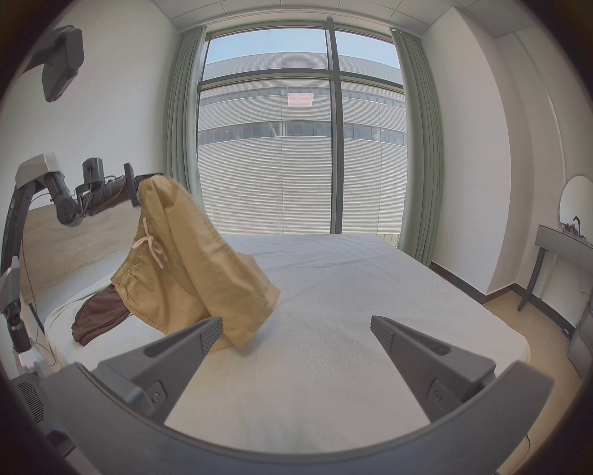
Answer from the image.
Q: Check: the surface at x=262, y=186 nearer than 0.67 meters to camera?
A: No.
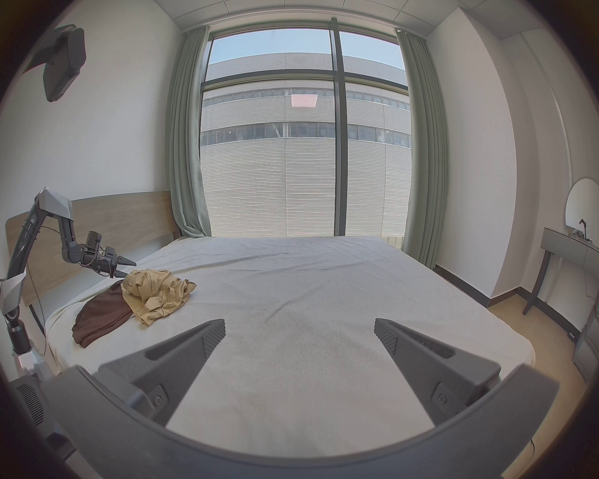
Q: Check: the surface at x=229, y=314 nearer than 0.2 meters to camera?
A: No.
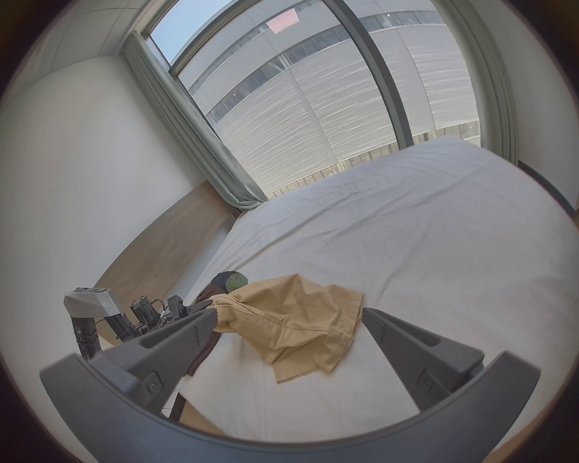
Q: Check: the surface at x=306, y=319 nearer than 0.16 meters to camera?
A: No.
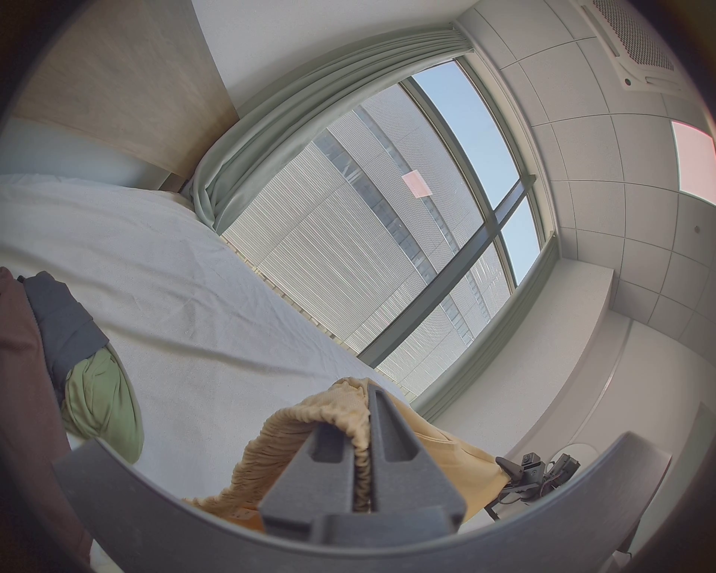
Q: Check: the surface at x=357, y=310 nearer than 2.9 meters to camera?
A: Yes.
